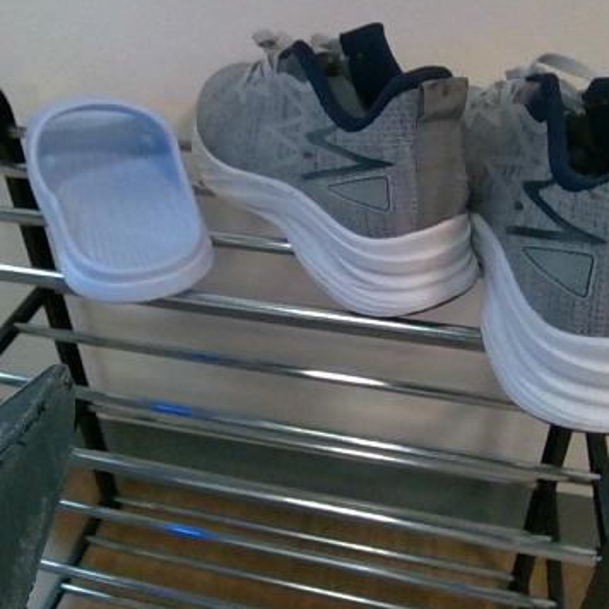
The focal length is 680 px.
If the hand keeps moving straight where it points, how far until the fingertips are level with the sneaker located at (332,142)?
22.5 centimeters.
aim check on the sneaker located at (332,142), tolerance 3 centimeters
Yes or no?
No.
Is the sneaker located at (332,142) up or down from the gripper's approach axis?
Down.
